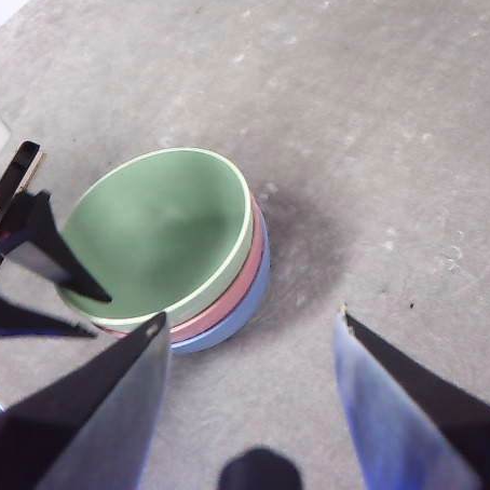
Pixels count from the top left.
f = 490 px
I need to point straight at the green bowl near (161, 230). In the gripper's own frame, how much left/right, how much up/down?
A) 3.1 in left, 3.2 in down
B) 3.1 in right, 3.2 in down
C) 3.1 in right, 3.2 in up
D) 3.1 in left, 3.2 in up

A

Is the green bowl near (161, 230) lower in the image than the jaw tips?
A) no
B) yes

A

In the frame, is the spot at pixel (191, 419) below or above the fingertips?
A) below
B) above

A

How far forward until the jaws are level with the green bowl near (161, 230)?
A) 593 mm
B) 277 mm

B

